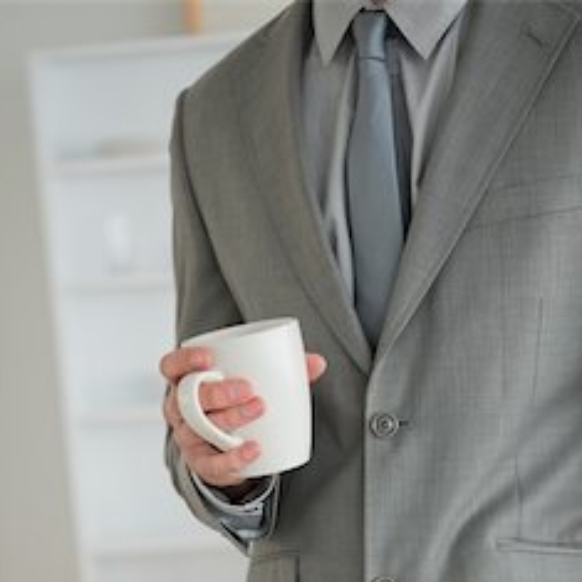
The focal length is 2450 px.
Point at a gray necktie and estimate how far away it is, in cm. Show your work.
Location: (372, 179)
Edge pixels: (372, 13), (375, 345)
Size in the image = sqrt((375 - 372)^2 + (345 - 13)^2) = 332 px
Physical size ≈ 25.4 cm
Depth = focal length * physical size / size in the image = 2450 * 25.4 / 332 = 187.4 cm
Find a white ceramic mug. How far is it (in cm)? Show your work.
Location: (268, 382)
Edge pixels: (236, 325), (281, 471)
Size in the image = sqrt((281 - 236)^2 + (471 - 325)^2) = 153 px
Physical size ≈ 10.3 cm
Depth = focal length * physical size / size in the image = 2450 * 10.3 / 153 = 164.9 cm
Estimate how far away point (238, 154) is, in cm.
196.5
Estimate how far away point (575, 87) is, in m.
1.815
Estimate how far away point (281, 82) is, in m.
1.930
